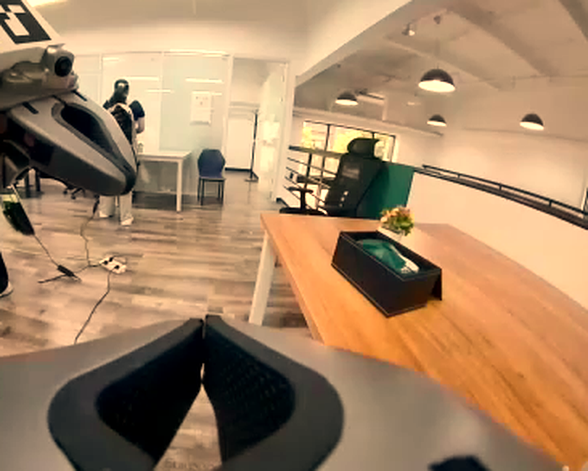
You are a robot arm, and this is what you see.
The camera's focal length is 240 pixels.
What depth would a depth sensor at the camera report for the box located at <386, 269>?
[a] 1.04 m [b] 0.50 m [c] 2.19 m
b
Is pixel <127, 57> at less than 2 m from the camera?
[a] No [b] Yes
a
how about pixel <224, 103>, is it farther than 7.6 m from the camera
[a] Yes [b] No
b
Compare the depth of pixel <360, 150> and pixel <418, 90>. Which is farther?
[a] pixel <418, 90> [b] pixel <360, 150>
a
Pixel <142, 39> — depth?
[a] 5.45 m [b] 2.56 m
b
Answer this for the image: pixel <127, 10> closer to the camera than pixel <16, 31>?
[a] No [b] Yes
a
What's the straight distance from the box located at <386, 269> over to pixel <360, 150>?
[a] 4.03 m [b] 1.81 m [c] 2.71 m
b
